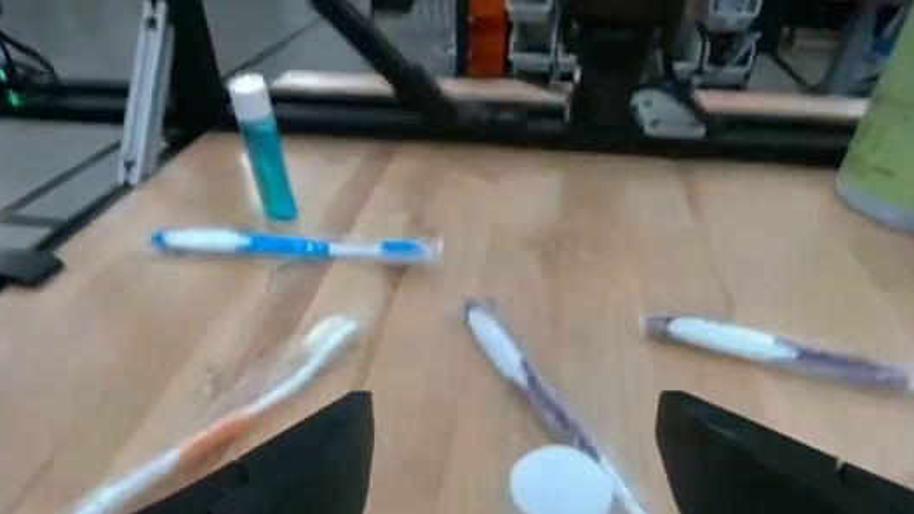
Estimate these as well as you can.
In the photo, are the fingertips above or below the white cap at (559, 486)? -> above
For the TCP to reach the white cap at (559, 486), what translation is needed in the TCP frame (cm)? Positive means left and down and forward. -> [-1.1, 2.3, 0.8]
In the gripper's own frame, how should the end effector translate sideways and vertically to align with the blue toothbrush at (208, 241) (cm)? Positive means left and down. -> [17.2, 2.5]
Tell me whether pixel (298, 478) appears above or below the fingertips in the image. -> below
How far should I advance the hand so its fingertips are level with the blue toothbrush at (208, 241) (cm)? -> 25.4
